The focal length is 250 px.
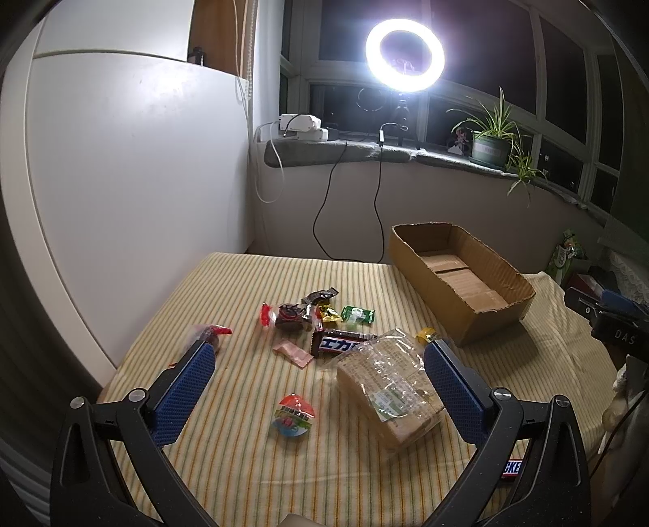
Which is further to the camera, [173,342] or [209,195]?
[209,195]

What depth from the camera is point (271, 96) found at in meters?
0.710

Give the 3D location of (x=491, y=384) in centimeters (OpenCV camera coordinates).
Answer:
(20.9, 14.0, 22.6)

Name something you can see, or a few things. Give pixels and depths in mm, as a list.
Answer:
- green candy (357, 315): 327 mm
- white wall panel (121, 194): 239 mm
- red-ended sweet (211, 334): 262 mm
- round red-green capsule (293, 414): 197 mm
- empty cardboard box (458, 279): 412 mm
- pink sachet (292, 354): 275 mm

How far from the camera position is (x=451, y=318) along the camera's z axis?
0.972 ft

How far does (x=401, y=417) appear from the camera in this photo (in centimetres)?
18.0

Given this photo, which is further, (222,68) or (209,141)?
(222,68)

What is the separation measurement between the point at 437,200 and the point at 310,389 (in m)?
0.649

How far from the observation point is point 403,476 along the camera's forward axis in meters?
0.153

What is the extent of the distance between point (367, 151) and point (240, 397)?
2.100 feet

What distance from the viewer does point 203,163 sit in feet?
1.429

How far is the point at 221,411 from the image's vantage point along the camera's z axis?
20.5 centimetres

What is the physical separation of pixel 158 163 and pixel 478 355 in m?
0.539

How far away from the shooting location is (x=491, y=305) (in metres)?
0.342

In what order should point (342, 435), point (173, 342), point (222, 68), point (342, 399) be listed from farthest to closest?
point (222, 68), point (173, 342), point (342, 399), point (342, 435)

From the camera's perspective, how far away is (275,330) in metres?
0.309

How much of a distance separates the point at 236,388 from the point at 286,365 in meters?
0.062

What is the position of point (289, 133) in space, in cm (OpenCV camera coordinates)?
(-9.0, -40.0, 65.4)
